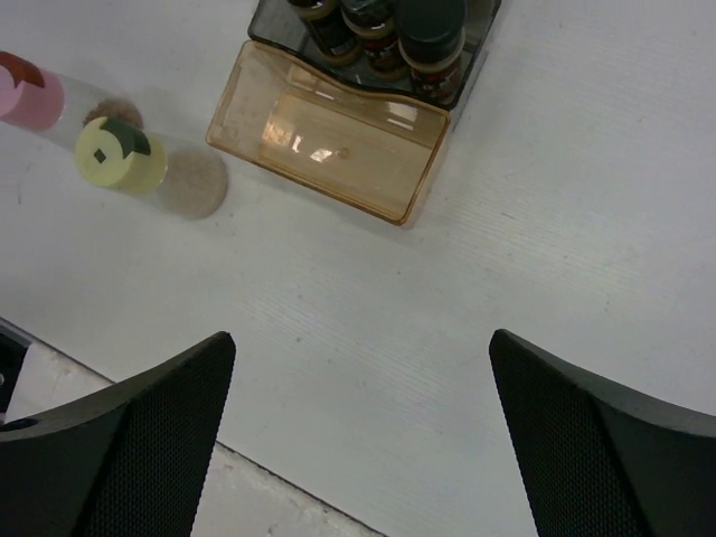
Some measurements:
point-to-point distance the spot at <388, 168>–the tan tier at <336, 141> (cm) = 5
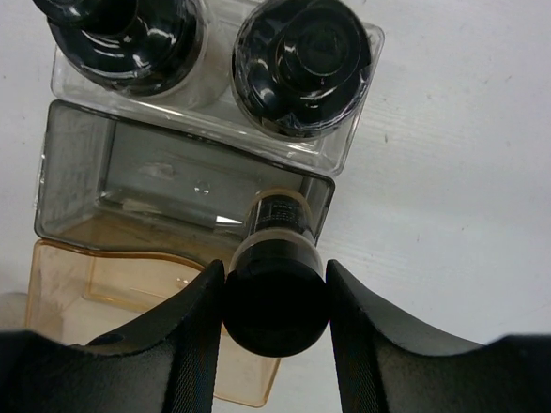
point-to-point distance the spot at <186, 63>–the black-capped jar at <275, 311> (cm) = 11
